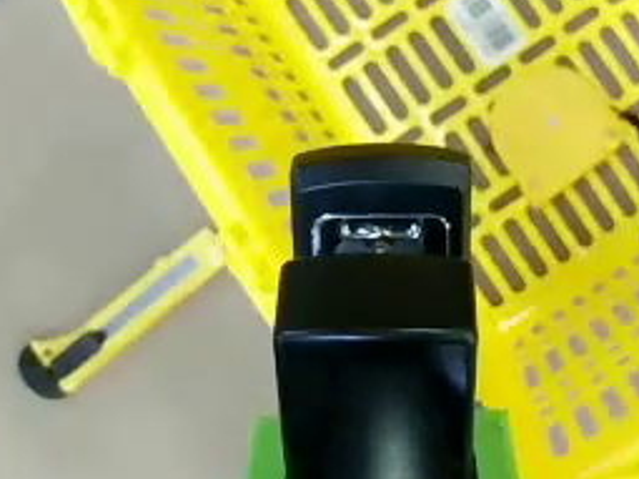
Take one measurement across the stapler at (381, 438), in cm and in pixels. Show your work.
Actual size: about 2.5 cm
Endpoints: (285, 440), (475, 437)
Size in pixels = sqrt((475 - 285)^2 + (440 - 437)^2) = 190 px
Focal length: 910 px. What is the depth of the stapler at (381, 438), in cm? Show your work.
Distance = focal length * actual size / size in pixels = 910 * 2.5 / 190 = 12.0 cm
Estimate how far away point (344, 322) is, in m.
0.11
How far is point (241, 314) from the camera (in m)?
0.48
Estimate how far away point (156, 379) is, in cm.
48.9
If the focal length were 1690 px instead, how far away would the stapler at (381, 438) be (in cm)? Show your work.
Distance = focal length * actual size / size in pixels = 1690 * 2.5 / 190 = 22.2 cm
